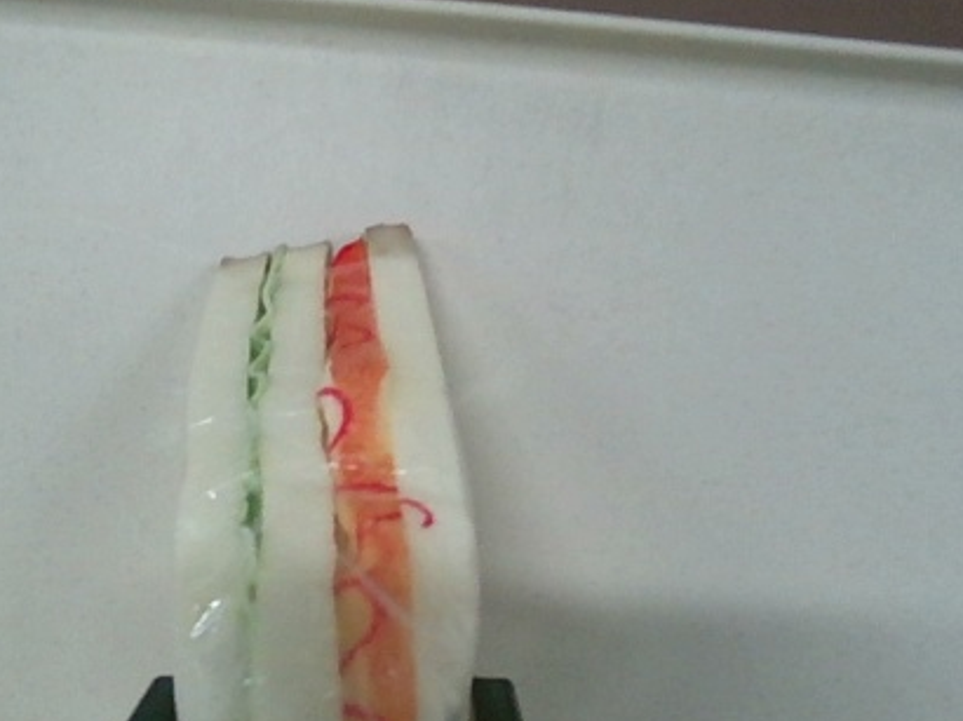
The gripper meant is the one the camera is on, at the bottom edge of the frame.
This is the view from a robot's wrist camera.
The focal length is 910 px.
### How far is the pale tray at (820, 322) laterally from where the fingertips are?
11.4cm to the right

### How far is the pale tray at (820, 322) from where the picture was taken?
~22.2cm

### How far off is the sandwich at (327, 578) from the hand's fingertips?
~3.5cm

